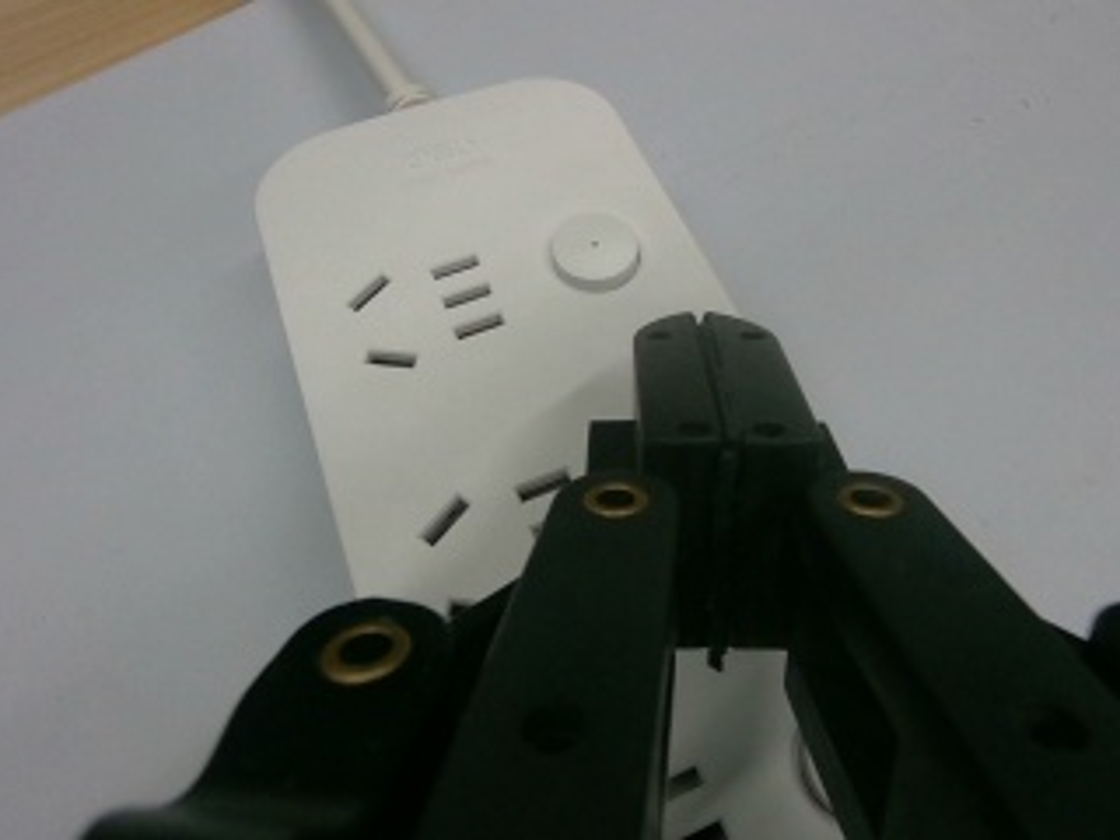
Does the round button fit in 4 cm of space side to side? Yes.
